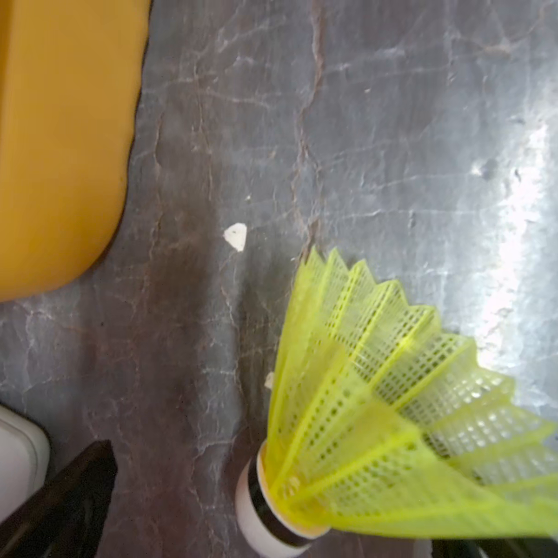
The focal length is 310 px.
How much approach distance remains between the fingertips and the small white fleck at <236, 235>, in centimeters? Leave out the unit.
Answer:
4.0
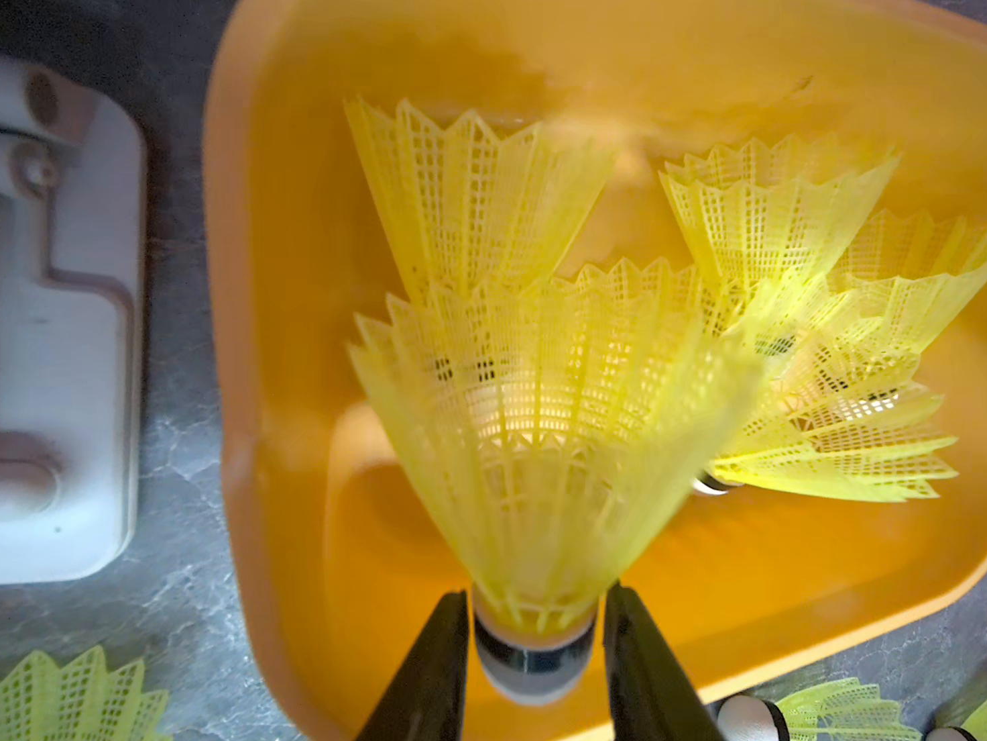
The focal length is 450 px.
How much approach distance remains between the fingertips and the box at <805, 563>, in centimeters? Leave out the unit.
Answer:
5.2
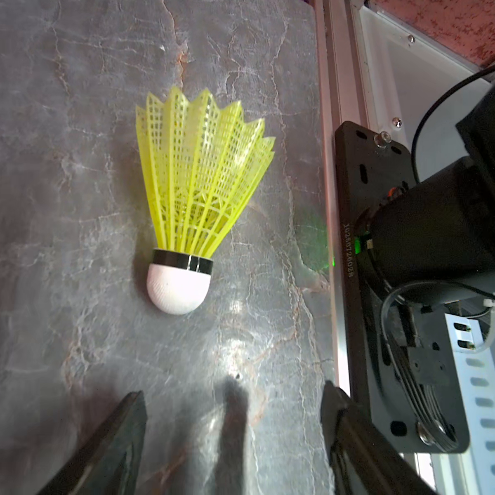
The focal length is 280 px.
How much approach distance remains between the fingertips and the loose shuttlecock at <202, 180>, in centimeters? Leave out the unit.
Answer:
4.5
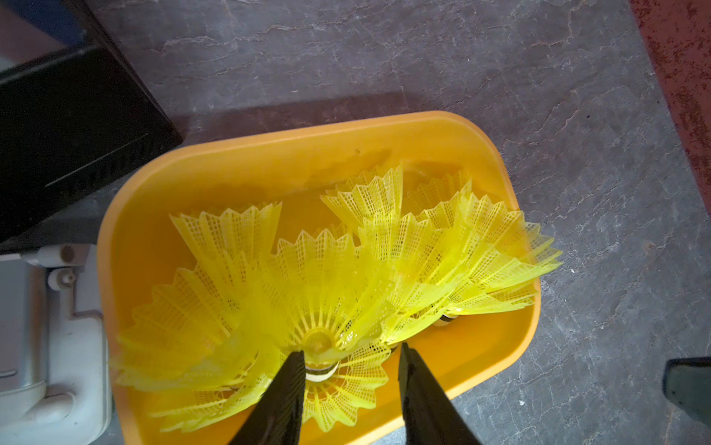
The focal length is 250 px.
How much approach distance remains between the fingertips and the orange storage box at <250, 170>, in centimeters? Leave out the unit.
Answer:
9.0
